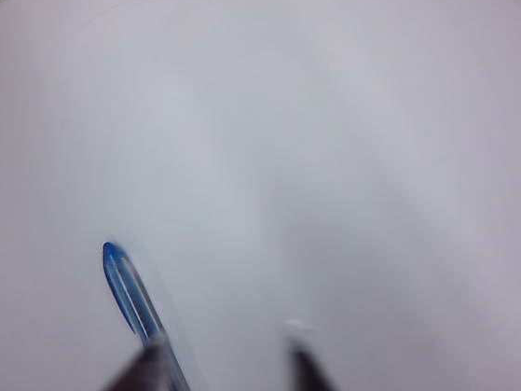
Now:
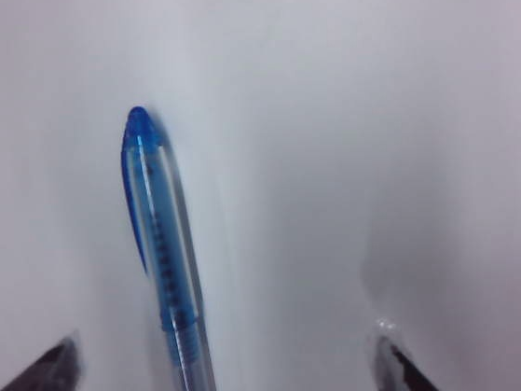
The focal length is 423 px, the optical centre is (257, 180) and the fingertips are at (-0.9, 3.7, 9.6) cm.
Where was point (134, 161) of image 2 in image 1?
[111, 269]
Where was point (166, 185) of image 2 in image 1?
[130, 275]
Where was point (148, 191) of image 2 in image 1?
[121, 281]
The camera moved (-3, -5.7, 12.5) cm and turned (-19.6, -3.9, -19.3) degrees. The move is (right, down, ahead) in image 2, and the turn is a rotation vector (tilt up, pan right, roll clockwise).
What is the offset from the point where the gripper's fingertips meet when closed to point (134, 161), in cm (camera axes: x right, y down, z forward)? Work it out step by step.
Same point in image 1: (111, 269)
Lens distortion: small
Without the rotation = (111, 269) rotated by (19.6, 3.9, 19.3) degrees = (145, 77)
Shift in y = 77 - 161 = -84 px
Pixels from centre = 77 - 180 = -103 px
Depth = (focal length · move down - pixels from centre · move ahead) / shift = (423 · (-5.7) - (-103) · 12.5) / (-84) = (-2411.1 - (-1287.5)) / (-84) = -1123.6 / (-84) = 13.4 cm
Right of the camera = (x - centre x) · depth / focal length = (134 - 257) · 13.4 / 423 = -3.9 cm
Down from the camera = (y - centre y) · depth / focal length = (161 - 180) · 13.4 / 423 = -0.6 cm
From the fingertips = (right, down, depth) - fingertips = (-3.9, -0.6, 13.4) - (-0.9, 3.7, 9.6) = (-3.0, -4.3, 3.8) cm
Between the fingers? no
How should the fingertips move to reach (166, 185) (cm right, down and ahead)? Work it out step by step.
Same point in image 1: (130, 275)
Lens distortion: small
Without the rotation = (130, 275) rotated by (19.6, 3.9, 19.3) degrees = (161, 89)
Shift in y = 89 - 185 = -96 px
Pixels from centre = 89 - 180 = -91 px
Depth = (focal length · move down - pixels from centre · move ahead) / shift = (423 · (-5.7) - (-91) · 12.5) / (-96) = (-2411.1 - (-1137.5)) / (-96) = -1273.6 / (-96) = 13.3 cm
Right of the camera = (x - centre x) · depth / focal length = (166 - 257) · 13.3 / 423 = -2.9 cm
Down from the camera = (y - centre y) · depth / focal length = (185 - 180) · 13.3 / 423 = 0.2 cm
From the fingertips = (right, down, depth) - fingertips = (-2.9, 0.2, 13.3) - (-0.9, 3.7, 9.6) = (-2.0, -3.5, 3.7) cm
Between the fingers? no
